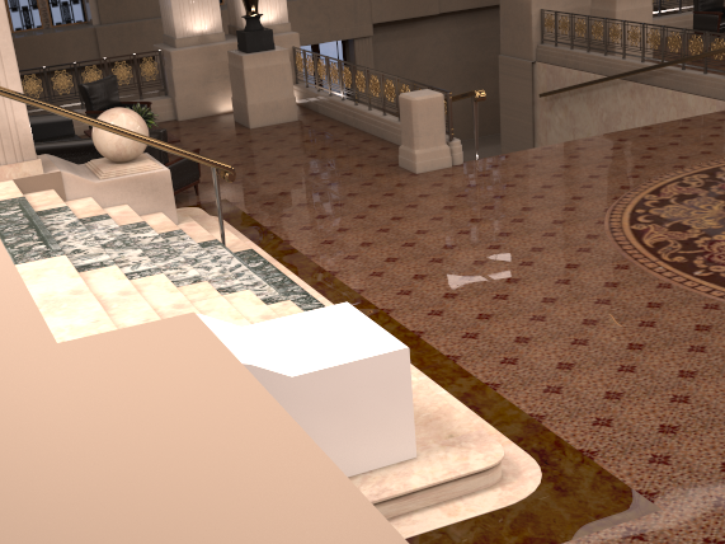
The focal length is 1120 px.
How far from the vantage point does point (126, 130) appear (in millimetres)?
9310

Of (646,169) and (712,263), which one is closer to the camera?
(712,263)

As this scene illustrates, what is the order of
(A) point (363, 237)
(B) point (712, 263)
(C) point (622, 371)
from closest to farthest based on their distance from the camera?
(C) point (622, 371)
(B) point (712, 263)
(A) point (363, 237)

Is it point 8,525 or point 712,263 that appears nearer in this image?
point 8,525

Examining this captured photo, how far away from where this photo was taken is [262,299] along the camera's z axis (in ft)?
27.1

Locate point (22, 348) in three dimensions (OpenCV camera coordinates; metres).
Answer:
(-1.81, 0.41, 5.91)

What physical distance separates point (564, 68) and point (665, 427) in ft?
39.5

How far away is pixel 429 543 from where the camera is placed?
18.3ft

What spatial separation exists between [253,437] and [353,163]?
8672 millimetres

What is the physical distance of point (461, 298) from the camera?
8791mm

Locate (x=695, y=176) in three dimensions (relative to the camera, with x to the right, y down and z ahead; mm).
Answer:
(3364, -955, 11512)

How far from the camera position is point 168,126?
52.8 feet

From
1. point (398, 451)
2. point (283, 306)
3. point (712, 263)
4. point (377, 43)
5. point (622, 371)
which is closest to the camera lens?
point (398, 451)

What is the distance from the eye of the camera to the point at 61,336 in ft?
19.8

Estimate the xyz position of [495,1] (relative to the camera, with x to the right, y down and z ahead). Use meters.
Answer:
(2.95, -5.92, 25.55)

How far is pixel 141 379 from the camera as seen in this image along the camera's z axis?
5.41m

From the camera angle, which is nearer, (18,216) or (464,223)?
(18,216)

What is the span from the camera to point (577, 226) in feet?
33.6

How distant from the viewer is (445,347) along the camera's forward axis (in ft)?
25.9

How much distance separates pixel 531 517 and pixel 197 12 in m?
12.2

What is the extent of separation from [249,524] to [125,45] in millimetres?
19553

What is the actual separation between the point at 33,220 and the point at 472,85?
19300 millimetres

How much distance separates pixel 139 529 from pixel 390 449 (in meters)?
2.18
